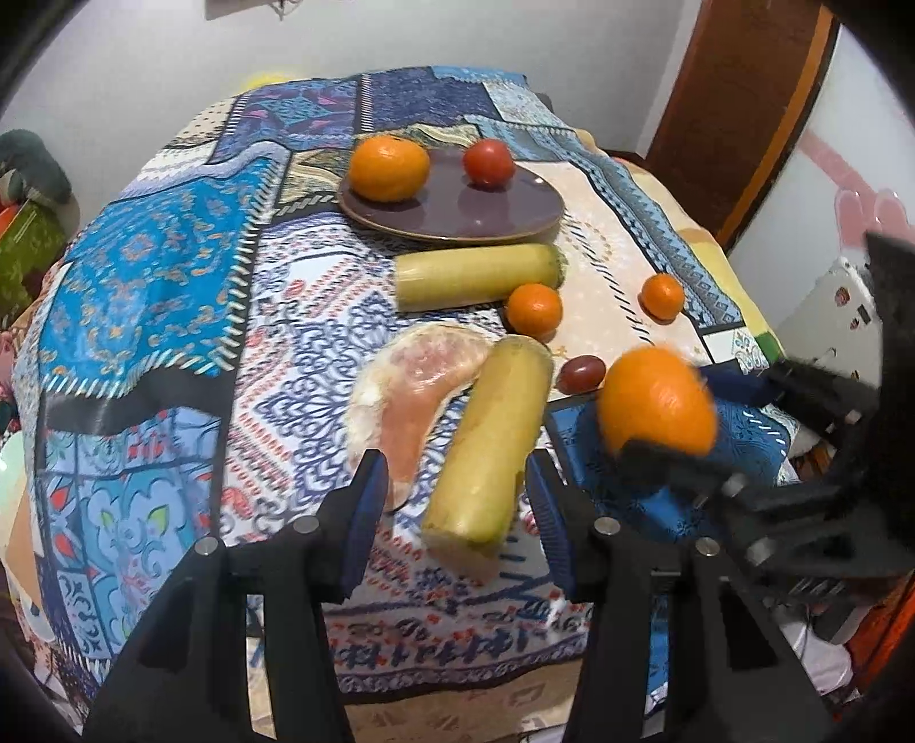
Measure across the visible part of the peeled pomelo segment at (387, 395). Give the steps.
True span ~ 4.4 cm
Opposite edges: (357, 378), (436, 422)
Apparent span = sqrt((436 - 357)**2 + (422 - 378)**2) = 90 px
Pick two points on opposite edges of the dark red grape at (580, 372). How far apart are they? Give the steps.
True span ~ 2.1 cm
Opposite edges: (578, 356), (583, 394)
Apparent span = sqrt((583 - 578)**2 + (394 - 356)**2) = 38 px
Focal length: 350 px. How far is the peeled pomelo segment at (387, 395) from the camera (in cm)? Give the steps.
Depth = focal length * true span / apparent span = 350 * 4.4 / 90 = 17.1 cm
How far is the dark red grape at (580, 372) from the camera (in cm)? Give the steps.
Depth = focal length * true span / apparent span = 350 * 2.1 / 38 = 19.3 cm
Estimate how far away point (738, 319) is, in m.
0.260
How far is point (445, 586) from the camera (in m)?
0.125
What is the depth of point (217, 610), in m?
0.044
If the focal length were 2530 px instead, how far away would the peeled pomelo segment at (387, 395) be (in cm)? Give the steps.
Depth = focal length * true span / apparent span = 2530 * 4.4 / 90 = 123.7 cm
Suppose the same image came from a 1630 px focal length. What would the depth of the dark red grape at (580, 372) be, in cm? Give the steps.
Depth = focal length * true span / apparent span = 1630 * 2.1 / 38 = 90.1 cm
